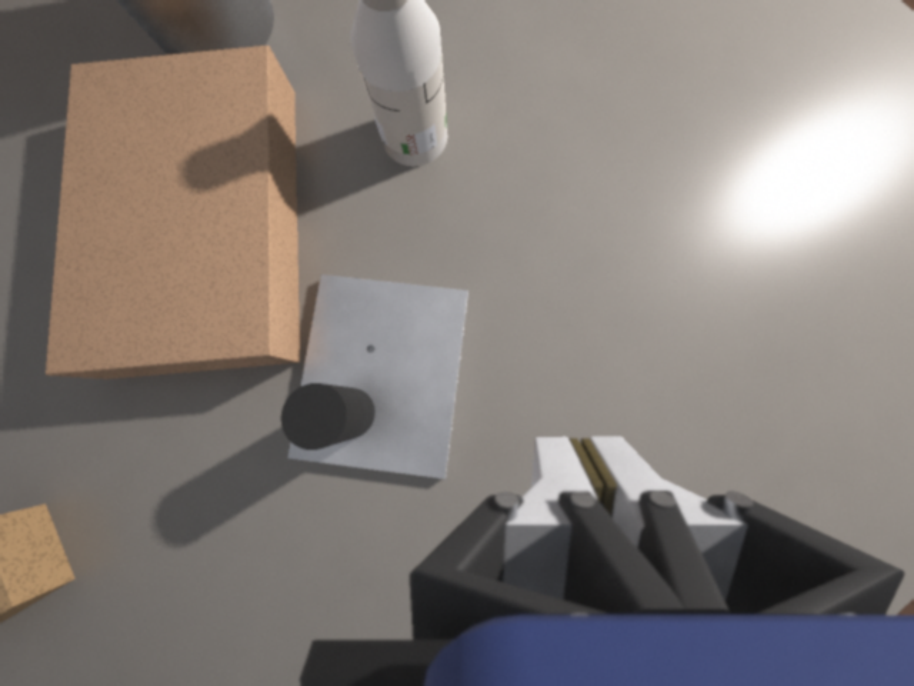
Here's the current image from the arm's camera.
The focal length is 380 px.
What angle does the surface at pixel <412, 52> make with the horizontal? 61 deg
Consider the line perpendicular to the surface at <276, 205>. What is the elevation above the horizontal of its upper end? 1 deg
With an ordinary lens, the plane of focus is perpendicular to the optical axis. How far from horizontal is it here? 9 deg
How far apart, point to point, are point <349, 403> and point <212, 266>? 142 millimeters
